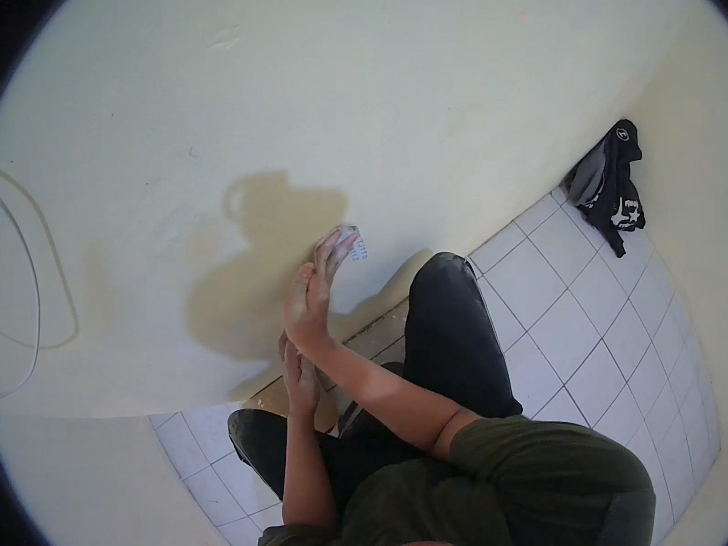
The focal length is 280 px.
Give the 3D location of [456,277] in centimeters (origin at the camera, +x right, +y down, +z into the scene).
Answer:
(18.1, 0.8, 52.9)

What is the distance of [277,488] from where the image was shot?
1.374 ft

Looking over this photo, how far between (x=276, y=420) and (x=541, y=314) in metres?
1.028

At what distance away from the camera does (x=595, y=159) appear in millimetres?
865

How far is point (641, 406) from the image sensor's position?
0.701 metres

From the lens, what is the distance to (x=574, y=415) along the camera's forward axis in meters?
0.808

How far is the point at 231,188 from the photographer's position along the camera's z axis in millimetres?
214

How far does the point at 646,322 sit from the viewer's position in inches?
32.56

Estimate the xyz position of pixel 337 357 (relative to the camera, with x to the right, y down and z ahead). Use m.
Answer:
(-0.038, 0.114, 0.366)

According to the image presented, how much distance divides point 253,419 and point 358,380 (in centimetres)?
34.9

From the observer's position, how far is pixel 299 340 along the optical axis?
0.358 meters

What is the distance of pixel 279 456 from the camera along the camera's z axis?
1.550 feet

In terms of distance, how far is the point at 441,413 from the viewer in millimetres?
346

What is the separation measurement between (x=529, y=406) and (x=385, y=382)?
88.0cm

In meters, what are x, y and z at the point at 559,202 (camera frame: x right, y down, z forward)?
(0.936, -0.353, 1.082)
